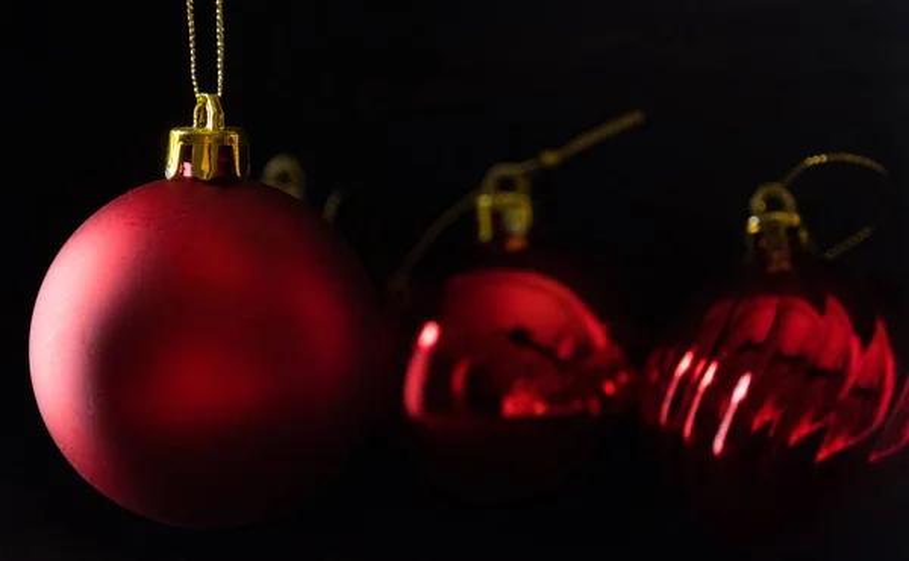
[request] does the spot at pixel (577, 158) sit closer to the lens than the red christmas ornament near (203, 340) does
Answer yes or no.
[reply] no
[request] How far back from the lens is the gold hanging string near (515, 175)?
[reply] 13.3 inches
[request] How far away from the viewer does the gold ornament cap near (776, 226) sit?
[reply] 11.6 inches
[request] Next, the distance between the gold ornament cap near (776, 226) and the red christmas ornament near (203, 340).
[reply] 4.6 inches
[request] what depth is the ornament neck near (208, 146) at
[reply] 10.5 inches
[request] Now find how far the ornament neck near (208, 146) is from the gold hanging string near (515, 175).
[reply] 3.6 inches
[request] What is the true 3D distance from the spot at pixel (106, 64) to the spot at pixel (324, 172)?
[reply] 2.2 inches
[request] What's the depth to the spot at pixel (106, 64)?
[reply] 13.4 inches
